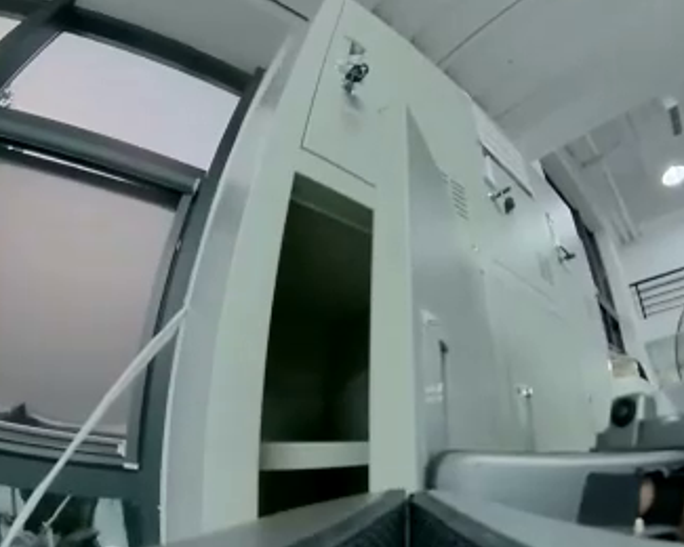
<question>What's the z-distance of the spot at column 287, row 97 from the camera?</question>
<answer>Maybe 30.3 centimeters.</answer>
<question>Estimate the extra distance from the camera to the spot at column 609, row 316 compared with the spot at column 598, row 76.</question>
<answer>My estimate is 241.0 centimeters.</answer>
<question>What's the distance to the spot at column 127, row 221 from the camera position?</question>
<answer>Around 92.9 centimeters.</answer>
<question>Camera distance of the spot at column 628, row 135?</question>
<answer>338.3 centimeters from the camera.</answer>
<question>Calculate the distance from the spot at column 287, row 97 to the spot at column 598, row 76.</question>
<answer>Best guess: 174.9 centimeters.</answer>
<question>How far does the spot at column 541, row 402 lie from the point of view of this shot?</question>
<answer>Depth: 34.8 centimeters.</answer>
